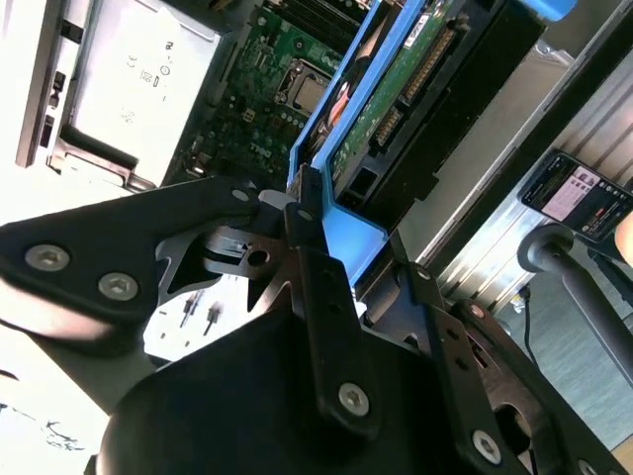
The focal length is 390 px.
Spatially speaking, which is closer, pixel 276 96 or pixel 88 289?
pixel 88 289

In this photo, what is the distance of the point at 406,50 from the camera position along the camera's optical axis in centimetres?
13.3

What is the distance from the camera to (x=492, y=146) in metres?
0.34

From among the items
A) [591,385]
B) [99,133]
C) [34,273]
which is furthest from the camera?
[591,385]

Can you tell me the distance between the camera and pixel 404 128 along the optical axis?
0.409 feet

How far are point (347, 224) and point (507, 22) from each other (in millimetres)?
74

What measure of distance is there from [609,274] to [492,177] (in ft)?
2.99

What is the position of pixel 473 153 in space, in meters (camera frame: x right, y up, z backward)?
(0.153, 0.079, -0.379)

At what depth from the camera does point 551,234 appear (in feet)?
1.80

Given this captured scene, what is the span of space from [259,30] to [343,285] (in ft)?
1.25

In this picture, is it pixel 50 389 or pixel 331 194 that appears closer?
pixel 50 389

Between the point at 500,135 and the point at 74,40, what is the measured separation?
1.098ft

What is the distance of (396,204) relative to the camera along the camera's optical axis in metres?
0.14

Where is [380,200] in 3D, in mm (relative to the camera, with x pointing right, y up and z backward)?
(22, 12, -136)

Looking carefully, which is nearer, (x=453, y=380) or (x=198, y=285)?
(x=453, y=380)

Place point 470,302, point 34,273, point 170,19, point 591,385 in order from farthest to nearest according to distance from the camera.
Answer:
point 591,385 > point 170,19 > point 470,302 > point 34,273

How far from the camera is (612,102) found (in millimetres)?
467

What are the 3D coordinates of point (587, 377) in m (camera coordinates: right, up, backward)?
(1.452, -0.758, -2.062)

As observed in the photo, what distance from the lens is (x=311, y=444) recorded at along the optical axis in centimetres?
6.1

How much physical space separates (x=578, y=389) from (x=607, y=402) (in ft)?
0.83

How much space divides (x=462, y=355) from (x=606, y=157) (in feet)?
1.82

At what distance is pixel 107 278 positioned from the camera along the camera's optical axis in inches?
2.66

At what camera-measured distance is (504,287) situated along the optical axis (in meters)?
0.60
